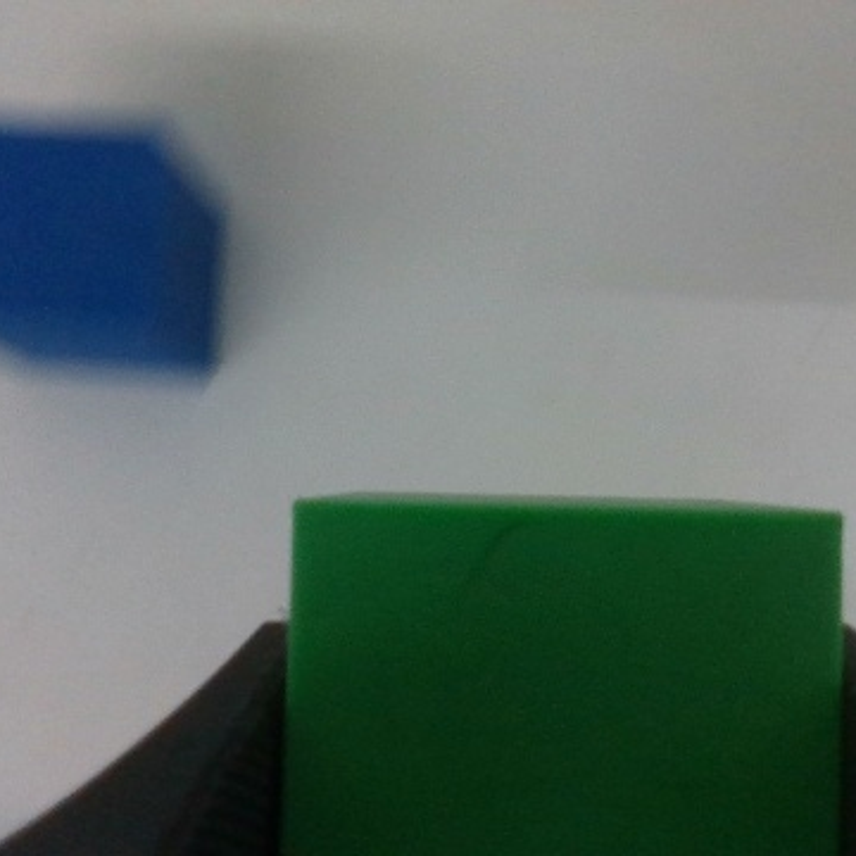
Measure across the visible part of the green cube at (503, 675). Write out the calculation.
Real size ≈ 5.2 cm
Endpoints: (288, 675), (840, 675)
Size in the image = 840 - 288 = 552 px
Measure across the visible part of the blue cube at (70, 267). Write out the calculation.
Real size ≈ 5.3 cm
Endpoints: (65, 361), (80, 126)
Size in the image = sqrt((80 - 65)^2 + (361 - 126)^2) = 235 px
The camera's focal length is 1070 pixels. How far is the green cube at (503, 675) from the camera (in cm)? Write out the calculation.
Distance from the camera = focal length * real size / size in the image = 1070 * 5.2 / 552 = 10.1 cm
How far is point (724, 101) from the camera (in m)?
0.273
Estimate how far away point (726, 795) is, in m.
0.099
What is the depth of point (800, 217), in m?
0.269
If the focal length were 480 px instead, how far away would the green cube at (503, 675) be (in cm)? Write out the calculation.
Distance from the camera = focal length * real size / size in the image = 480 * 5.2 / 552 = 4.5 cm
